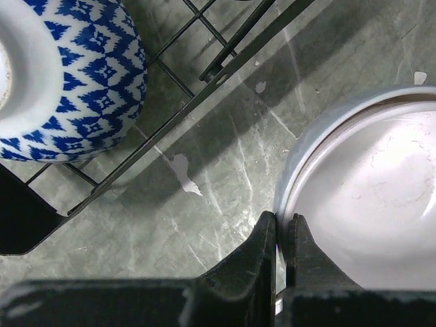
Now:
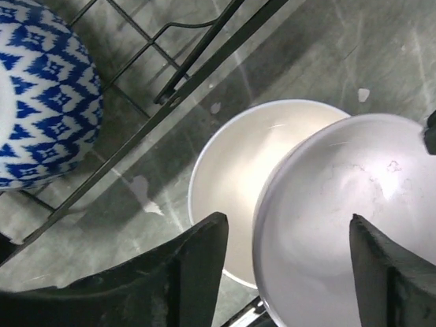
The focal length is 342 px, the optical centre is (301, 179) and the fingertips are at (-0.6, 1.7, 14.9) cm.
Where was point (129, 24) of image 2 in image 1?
out of view
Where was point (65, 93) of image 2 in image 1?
[110, 66]
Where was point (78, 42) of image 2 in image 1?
[125, 13]
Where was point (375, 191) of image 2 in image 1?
[430, 171]
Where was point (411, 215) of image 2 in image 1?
out of view
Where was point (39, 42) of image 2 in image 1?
[87, 12]
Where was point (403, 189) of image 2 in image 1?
out of view
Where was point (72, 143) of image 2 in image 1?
[116, 118]
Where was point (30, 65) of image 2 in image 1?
[77, 36]
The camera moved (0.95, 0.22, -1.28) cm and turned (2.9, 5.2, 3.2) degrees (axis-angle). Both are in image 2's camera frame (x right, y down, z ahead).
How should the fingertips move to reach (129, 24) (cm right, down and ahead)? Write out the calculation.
Same point in image 1: out of view, so can't triangulate
Depth ≈ 21.7 cm
Right of the camera ≈ -11.1 cm
Down from the camera ≈ -10.0 cm
From the fingertips = (right, down, depth) − fingertips = (-11.1, -10.0, 21.7) − (-0.6, 1.7, 14.9) = (-10.5, -11.7, 6.8) cm
Is that point where the fingertips would close? no
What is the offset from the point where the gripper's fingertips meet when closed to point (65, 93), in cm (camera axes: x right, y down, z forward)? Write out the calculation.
Same point in image 1: (110, 66)
Lens distortion: small
Without the rotation = (110, 66) rotated by (-2.9, -5.2, -3.2) degrees = (64, 91)
Shift in y = 91 − 93 = -2 px, too small to triangulate
Depth ≈ 17.6 cm
Right of the camera ≈ -12.4 cm
Down from the camera ≈ -4.5 cm
From the fingertips = (right, down, depth) − fingertips = (-12.4, -4.5, 17.6) − (-0.6, 1.7, 14.9) = (-11.8, -6.2, 2.7) cm
Is that point where the fingertips would close? no
